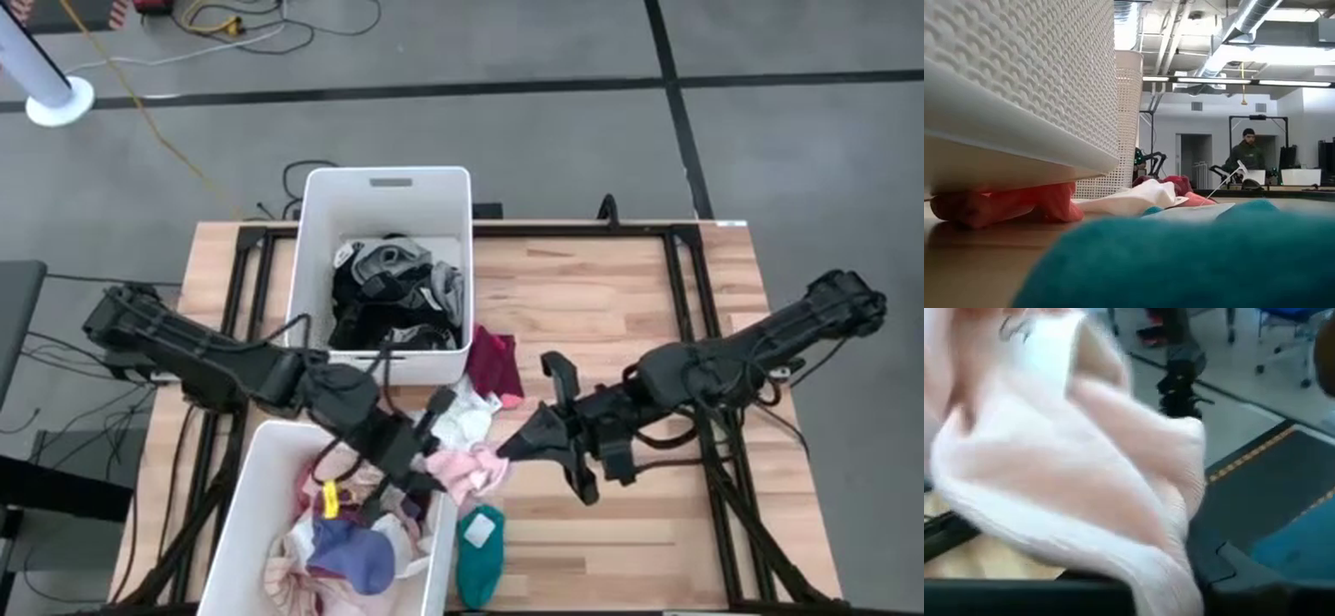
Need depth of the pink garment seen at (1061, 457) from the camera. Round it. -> 7 cm.
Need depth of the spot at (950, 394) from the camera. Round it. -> 8 cm.
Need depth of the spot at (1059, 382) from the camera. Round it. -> 8 cm.
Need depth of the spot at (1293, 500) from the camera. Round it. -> 162 cm.
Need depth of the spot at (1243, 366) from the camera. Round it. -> 278 cm.
